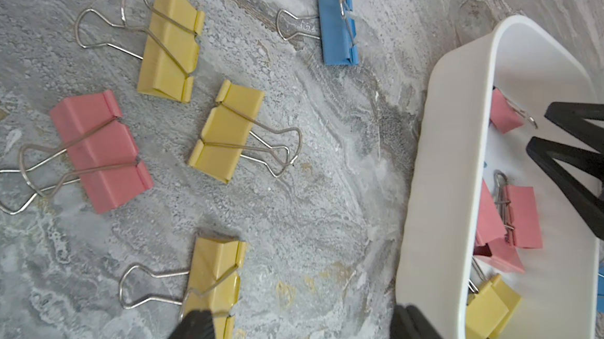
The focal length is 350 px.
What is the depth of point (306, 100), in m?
0.233
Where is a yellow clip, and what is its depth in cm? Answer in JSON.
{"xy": [218, 256], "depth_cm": 17.6}
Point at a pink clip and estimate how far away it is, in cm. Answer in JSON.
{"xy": [83, 113], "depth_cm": 15.6}
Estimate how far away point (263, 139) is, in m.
0.215
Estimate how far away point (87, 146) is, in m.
0.153
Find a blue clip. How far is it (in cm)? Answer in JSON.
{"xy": [340, 52], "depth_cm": 23.2}
